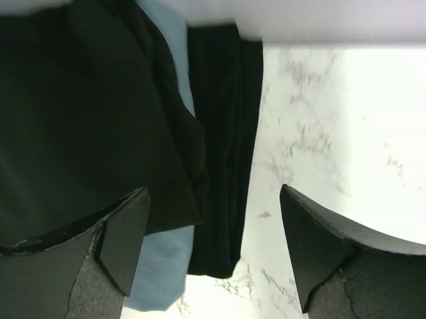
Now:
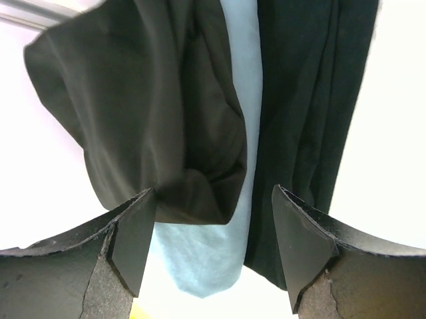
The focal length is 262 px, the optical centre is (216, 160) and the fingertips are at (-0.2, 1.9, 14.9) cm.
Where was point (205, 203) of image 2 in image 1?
[187, 205]
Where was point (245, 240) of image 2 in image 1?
[191, 249]
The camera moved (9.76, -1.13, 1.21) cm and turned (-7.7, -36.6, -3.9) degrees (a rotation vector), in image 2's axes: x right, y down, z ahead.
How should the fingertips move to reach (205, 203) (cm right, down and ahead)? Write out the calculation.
Same point in image 1: (187, 205)
Lens distortion: small
With the camera's turn undone = (187, 205) rotated by (7.7, 36.6, 3.9) degrees = (366, 176)
Disparity in x = 366 − 205 = 161 px
Pixels from centre = 366 − 216 = 150 px
Depth = (focal length × move right − pixels from centre × move ahead) / disparity = (262 × 9.76 − 150 × 1.21) / 161 = (2557.12 − 181.5) / 161 = 2375.62 / 161 = 14.8 cm
Right of the camera = (x − centre x) × depth / focal length = (205 − 216) × 14.8 / 262 = -0.6 cm
Down from the camera = (y − centre y) × depth / focal length = (203 − 160) × 14.8 / 262 = 2.4 cm
From the fingertips = (right, down, depth) − fingertips = (-0.6, 2.4, 14.8) − (-0.2, 1.9, 14.9) = (-0.4, 0.5, -0.1) cm
Is that point where the fingertips would close? yes
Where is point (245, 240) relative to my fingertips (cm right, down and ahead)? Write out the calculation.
Same point in image 1: (191, 249)
Lens distortion: small
With the camera's turn undone = (191, 249) rotated by (7.7, 36.6, 3.9) degrees = (366, 225)
Disparity in x = 366 − 245 = 121 px
Pixels from centre = 366 − 216 = 150 px
Depth = (focal length × move right − pixels from centre × move ahead) / disparity = (262 × 9.76 − 150 × 1.21) / 121 = (2557.12 − 181.5) / 121 = 2375.62 / 121 = 19.6 cm
Right of the camera = (x − centre x) × depth / focal length = (245 − 216) × 19.6 / 262 = 2.2 cm
Down from the camera = (y − centre y) × depth / focal length = (240 − 160) × 19.6 / 262 = 6.0 cm
From the fingertips = (right, down, depth) − fingertips = (2.2, 6.0, 19.6) − (-0.2, 1.9, 14.9) = (2.4, 4.1, 4.7) cm
Is that point where the fingertips would close? no
